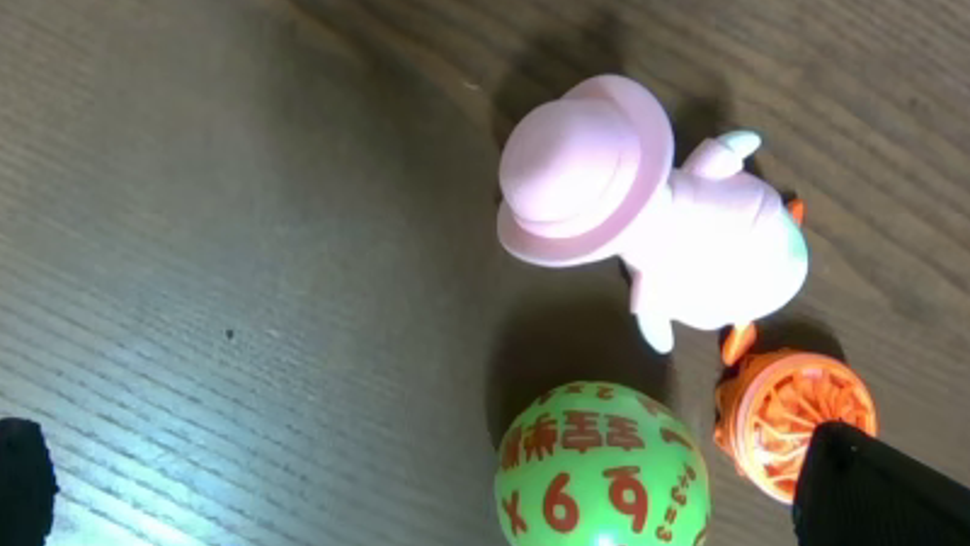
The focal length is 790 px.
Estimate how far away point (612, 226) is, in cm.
23.0
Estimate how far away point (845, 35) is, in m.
0.30
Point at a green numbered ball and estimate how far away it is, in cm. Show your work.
Pixel: (602, 493)
Edges: (493, 493), (709, 493)
Span in the image = 709 - 493 = 216 px
Actual span: about 6.3 cm
Depth = focal length * actual span / span in the image = 790 * 6.3 / 216 = 23.0 cm
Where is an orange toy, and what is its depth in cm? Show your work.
Pixel: (789, 416)
Edges: (733, 459), (848, 367)
Span in the image = sqrt((848 - 733)^2 + (459 - 367)^2) = 147 px
Actual span: about 5.2 cm
Depth = focal length * actual span / span in the image = 790 * 5.2 / 147 = 27.9 cm
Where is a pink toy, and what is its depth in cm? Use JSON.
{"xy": [648, 209], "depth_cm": 22.8}
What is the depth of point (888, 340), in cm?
30.2
